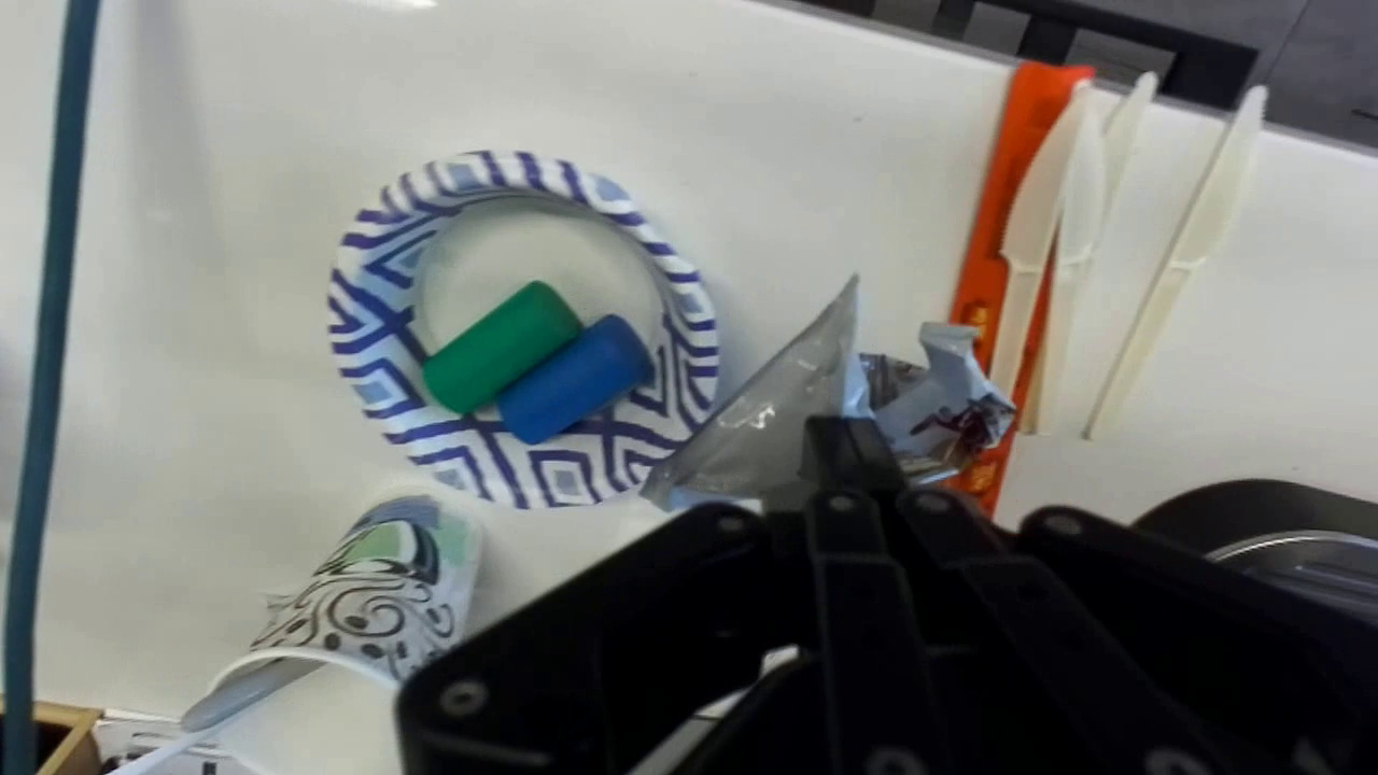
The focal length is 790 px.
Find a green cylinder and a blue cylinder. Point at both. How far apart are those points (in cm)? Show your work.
Green cylinder: pixel (501, 347), depth: about 31.1 cm
Blue cylinder: pixel (576, 379), depth: about 31.7 cm
Gap in the image plane: about 3.2 cm
Depth gap = 31.7 - 31.1 = 0.6 cm
Straight-line distance = sqrt(gap in the image plane^2 + depth gap^2) = sqrt(3.2^2 + 0.6^2) = 3.3 cm
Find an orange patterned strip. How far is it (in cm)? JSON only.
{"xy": [994, 205], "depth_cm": 29.6}
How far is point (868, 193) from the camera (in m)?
0.300
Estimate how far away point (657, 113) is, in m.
0.289
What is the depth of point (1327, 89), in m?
1.028
